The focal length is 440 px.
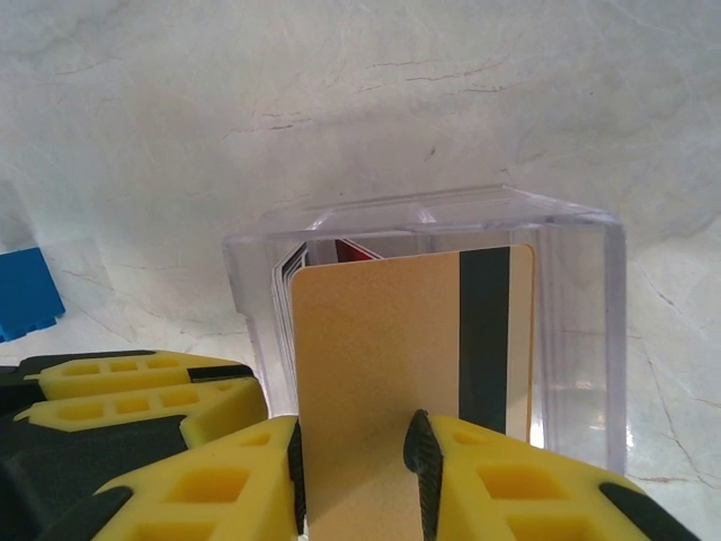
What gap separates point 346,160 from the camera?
0.16m

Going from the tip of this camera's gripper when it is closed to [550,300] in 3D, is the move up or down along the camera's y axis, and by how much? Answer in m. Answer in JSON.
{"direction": "up", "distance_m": 0.026}

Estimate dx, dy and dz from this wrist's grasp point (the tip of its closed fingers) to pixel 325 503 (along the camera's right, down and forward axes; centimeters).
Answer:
(-0.8, 1.4, 0.0)

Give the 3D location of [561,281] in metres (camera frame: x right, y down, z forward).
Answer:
(0.065, 0.003, 0.138)

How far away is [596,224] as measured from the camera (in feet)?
0.43

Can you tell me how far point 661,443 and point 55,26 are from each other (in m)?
0.28

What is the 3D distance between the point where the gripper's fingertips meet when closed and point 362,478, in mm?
8

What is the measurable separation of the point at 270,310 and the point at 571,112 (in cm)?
13.0

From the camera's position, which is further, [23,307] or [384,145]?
[23,307]

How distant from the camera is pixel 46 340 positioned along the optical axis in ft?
0.85

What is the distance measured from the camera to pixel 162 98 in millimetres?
180

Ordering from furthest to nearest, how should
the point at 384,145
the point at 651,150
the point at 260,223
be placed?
the point at 260,223 > the point at 384,145 > the point at 651,150

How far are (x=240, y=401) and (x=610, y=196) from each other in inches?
4.86

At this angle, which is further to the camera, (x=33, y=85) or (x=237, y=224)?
(x=33, y=85)

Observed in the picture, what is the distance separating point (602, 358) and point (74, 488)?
0.15 metres

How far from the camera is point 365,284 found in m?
0.09

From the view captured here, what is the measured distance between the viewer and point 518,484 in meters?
0.07

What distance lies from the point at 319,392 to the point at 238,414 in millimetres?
51

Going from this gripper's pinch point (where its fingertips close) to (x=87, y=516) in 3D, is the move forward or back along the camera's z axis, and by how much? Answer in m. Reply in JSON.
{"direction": "back", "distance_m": 0.036}

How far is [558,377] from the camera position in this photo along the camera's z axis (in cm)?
14.6

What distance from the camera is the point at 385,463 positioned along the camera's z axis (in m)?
0.09

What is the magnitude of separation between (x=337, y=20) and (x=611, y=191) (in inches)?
3.96

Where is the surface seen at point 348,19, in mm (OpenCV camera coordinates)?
(-2, -82, 143)

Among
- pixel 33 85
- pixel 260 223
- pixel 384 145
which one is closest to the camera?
pixel 384 145

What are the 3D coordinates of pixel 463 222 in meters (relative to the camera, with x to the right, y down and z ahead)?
(0.035, -0.016, 0.142)

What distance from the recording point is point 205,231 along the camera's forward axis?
7.46 inches

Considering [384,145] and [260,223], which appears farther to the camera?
[260,223]
